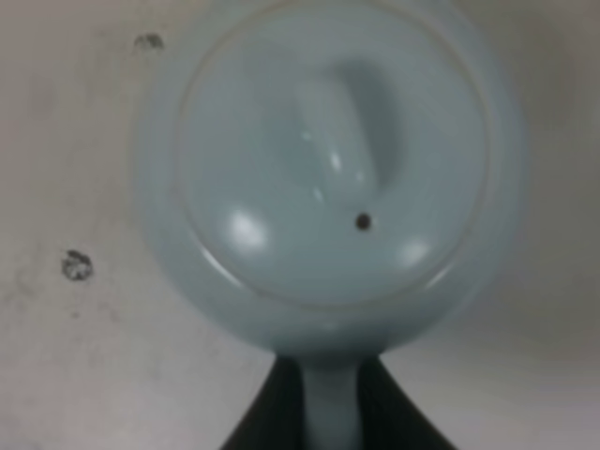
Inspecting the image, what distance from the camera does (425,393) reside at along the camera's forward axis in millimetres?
165

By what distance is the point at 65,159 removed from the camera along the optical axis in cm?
17.9

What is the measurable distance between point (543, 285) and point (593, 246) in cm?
1.8

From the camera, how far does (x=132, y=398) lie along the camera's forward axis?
17.3 cm

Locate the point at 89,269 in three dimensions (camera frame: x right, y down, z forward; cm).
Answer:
(-6.4, 1.3, 17.5)

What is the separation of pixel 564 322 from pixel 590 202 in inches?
1.38

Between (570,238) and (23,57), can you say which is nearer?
(570,238)

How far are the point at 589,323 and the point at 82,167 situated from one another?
15.7 cm

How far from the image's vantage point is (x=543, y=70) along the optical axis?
166mm

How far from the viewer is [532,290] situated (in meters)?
0.163

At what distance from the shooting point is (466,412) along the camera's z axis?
0.163 m

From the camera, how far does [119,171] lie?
0.580 feet

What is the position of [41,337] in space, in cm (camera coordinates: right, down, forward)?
(-7.9, 3.3, 17.6)

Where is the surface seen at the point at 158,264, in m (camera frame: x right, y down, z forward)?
(-0.040, 0.010, 0.164)

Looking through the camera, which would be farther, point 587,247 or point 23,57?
point 23,57

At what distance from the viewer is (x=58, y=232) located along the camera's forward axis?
0.177m

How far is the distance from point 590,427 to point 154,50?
0.170 metres

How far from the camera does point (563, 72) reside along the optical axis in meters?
0.165

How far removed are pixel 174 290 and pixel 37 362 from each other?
0.158 feet

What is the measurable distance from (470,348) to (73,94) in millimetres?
144
